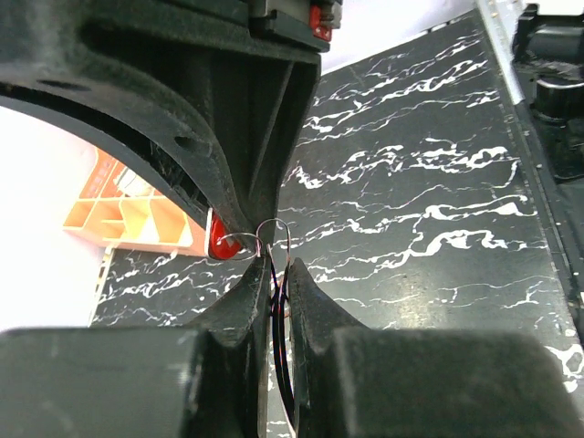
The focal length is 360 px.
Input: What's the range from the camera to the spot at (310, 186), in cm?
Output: About 54.5 cm from the camera.
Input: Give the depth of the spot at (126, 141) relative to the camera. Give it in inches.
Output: 3.7 in, roughly.
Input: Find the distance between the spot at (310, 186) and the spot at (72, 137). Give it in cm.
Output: ~52.3 cm
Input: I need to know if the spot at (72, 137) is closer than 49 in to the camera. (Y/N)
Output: Y
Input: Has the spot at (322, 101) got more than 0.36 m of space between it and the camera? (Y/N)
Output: Y
